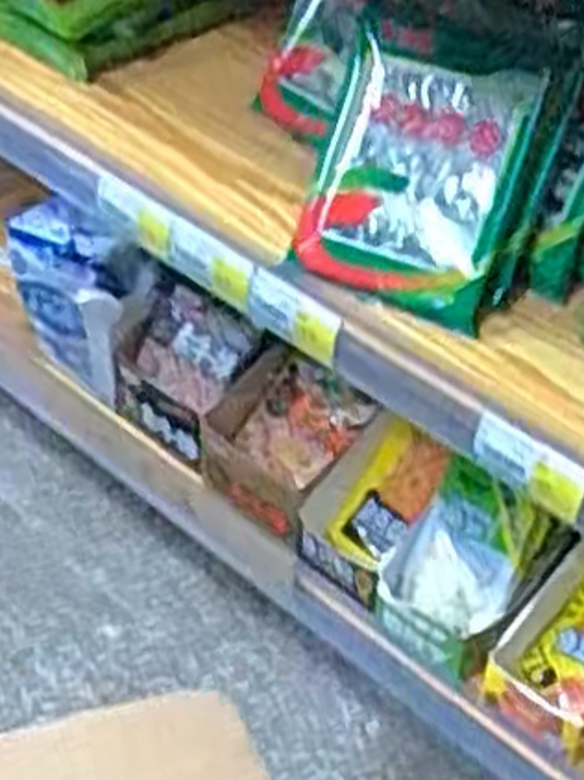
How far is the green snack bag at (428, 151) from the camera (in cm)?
82.6
